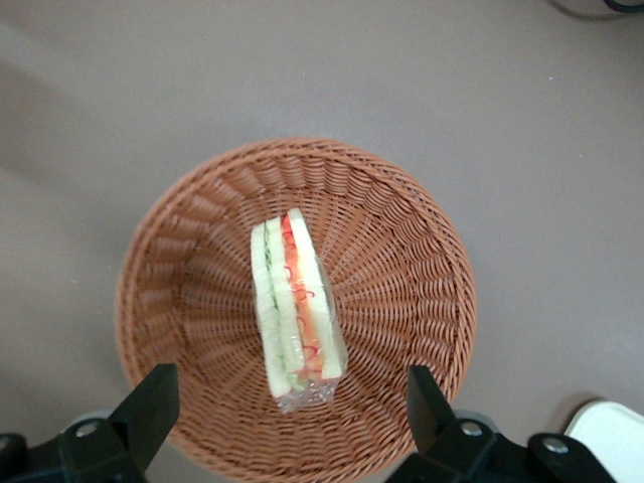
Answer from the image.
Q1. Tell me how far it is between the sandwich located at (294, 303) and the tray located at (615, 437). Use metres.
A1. 0.372

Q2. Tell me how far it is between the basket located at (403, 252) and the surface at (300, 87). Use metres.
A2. 0.178

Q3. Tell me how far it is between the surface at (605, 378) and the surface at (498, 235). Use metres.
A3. 0.185

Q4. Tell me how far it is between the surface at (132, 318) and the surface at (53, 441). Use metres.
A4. 0.220

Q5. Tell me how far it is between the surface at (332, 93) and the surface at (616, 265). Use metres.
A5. 0.324

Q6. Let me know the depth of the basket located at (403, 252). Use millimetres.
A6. 361

